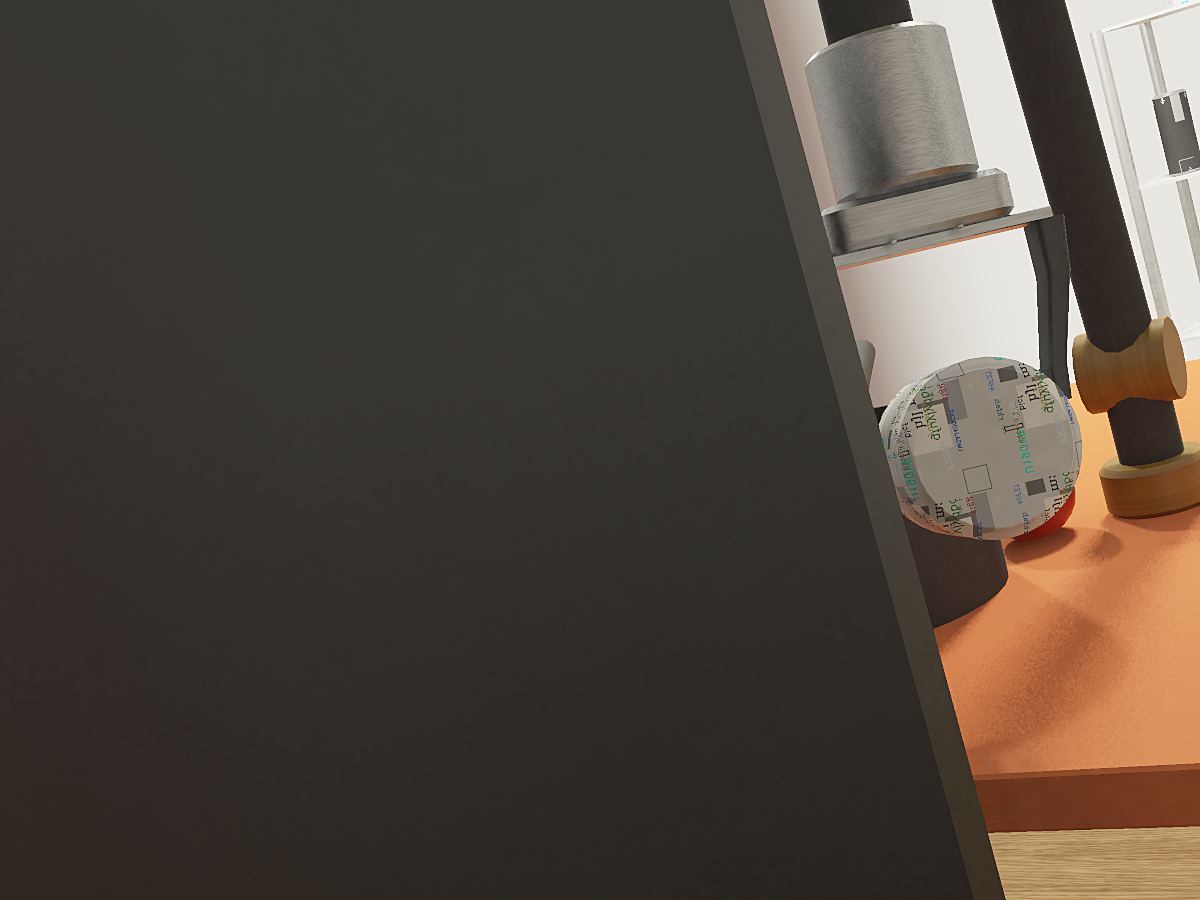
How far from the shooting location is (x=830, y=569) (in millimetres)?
408

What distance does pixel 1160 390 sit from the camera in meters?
1.059

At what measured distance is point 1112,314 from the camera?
3.468ft

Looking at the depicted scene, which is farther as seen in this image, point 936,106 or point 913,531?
point 913,531

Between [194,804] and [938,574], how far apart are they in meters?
0.546

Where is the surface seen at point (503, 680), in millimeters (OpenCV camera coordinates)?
(-29, 69, 474)

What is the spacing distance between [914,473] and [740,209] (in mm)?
379

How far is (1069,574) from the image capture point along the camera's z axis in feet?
3.294

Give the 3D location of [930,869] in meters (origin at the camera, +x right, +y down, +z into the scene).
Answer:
(0.088, 0.111, 0.417)

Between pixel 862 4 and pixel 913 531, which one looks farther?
pixel 913 531

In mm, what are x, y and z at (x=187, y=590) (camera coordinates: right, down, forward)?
(-140, 48, 534)

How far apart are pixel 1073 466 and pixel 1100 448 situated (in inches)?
23.68

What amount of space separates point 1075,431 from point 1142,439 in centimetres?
35.6

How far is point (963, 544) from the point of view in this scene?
985mm

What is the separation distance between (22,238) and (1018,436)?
0.454 meters

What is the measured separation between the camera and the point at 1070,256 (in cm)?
106.0

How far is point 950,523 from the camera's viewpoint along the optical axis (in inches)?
29.47

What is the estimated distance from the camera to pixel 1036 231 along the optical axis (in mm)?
786

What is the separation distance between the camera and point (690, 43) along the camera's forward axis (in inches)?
15.27

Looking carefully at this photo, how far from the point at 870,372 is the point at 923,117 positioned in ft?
1.627

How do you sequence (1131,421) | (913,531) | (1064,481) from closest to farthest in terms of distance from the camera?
1. (1064,481)
2. (913,531)
3. (1131,421)

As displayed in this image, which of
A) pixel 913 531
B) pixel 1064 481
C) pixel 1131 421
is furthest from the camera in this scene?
pixel 1131 421

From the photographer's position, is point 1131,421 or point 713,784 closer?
point 713,784
